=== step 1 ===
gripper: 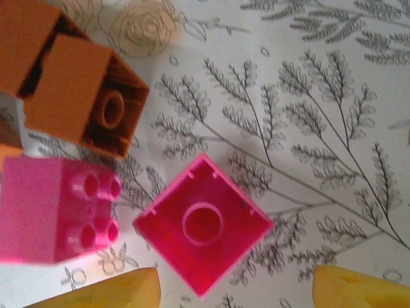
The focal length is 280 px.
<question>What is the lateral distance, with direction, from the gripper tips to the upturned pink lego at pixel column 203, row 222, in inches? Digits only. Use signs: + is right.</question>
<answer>-0.4</answer>
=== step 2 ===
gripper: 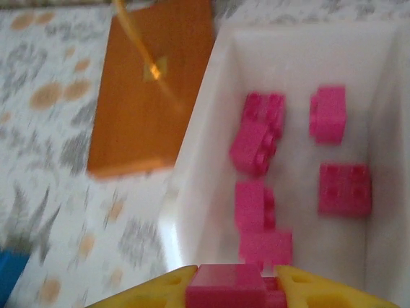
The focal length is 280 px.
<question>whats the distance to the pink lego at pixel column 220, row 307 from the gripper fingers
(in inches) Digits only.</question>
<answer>1.3</answer>
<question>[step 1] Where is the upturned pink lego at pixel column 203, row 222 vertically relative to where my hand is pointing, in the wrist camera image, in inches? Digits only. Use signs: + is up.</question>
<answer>+0.7</answer>
